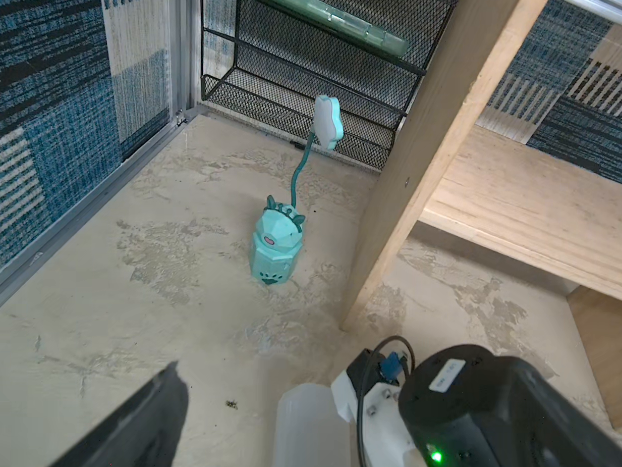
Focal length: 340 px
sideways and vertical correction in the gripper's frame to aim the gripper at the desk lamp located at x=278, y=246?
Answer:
left by 8.5 cm; down by 14.1 cm
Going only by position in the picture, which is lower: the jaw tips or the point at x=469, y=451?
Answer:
the point at x=469, y=451
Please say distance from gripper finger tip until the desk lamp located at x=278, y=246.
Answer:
roughly 31.3 cm
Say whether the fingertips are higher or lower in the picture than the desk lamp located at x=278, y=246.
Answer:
lower
